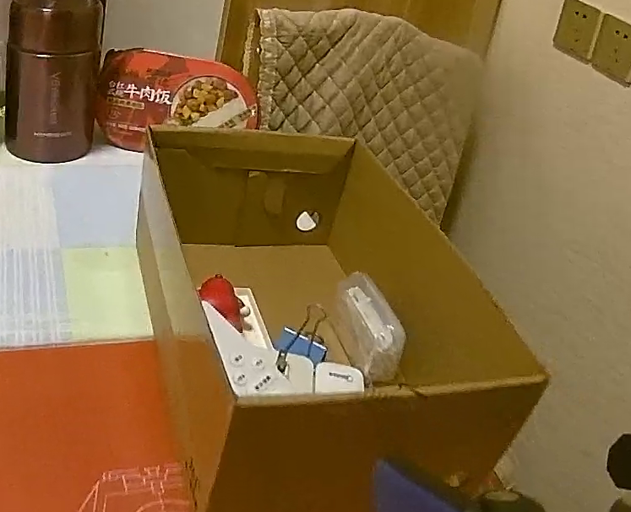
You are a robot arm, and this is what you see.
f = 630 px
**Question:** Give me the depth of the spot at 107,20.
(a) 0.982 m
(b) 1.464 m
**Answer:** b

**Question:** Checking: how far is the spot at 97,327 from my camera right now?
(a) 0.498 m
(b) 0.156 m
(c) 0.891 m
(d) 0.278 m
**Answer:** a

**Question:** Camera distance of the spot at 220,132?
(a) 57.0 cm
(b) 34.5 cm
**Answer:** a

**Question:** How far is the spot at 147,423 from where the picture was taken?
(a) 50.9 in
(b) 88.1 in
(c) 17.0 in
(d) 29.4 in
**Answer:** c

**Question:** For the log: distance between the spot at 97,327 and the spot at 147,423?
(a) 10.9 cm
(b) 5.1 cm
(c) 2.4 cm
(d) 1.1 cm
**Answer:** a

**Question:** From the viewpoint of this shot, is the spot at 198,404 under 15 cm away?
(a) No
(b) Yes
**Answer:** a

